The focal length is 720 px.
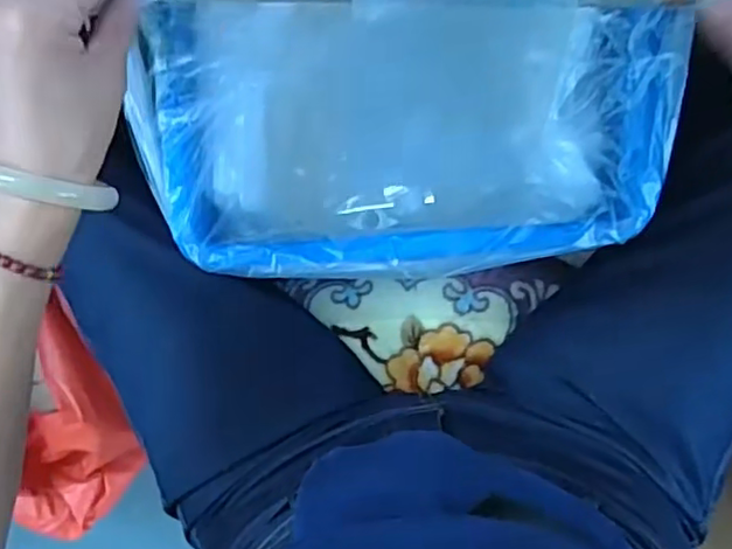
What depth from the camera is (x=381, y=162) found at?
686mm

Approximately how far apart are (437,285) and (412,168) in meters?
0.121

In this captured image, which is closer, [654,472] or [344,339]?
[654,472]

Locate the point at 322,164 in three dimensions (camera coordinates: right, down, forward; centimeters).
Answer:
(-4.3, -10.0, 68.0)

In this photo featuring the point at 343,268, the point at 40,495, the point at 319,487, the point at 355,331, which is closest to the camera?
the point at 319,487

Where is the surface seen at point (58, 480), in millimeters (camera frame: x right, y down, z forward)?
(-372, 249, 825)

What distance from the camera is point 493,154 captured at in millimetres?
665

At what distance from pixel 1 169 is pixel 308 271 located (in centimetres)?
24.0

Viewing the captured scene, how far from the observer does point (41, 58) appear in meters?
0.313

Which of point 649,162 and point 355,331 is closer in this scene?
point 649,162

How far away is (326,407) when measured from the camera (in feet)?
1.806

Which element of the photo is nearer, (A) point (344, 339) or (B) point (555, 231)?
(B) point (555, 231)

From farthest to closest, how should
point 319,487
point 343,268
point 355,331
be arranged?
point 355,331 > point 343,268 > point 319,487

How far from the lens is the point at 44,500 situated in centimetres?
78.9

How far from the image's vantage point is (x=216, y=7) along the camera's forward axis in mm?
578

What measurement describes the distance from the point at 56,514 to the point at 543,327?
58.6 cm

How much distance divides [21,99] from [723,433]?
19.73 inches

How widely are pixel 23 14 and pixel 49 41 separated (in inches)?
0.56

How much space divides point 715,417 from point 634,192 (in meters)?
0.170

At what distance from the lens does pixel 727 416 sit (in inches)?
21.10

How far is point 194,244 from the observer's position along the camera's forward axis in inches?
21.06

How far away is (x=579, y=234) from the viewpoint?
528 mm

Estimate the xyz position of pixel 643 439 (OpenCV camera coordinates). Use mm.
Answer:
(199, 122, 541)
